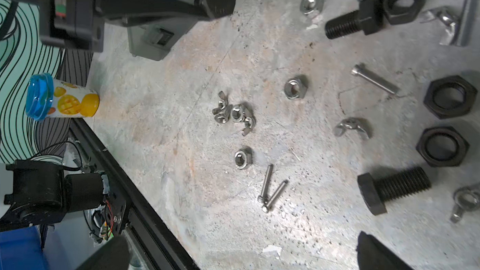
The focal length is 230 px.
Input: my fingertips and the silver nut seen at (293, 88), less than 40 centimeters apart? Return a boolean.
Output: true
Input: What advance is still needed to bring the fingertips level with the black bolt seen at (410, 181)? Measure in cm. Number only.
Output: 5.7
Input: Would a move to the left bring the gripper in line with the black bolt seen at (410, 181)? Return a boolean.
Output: false
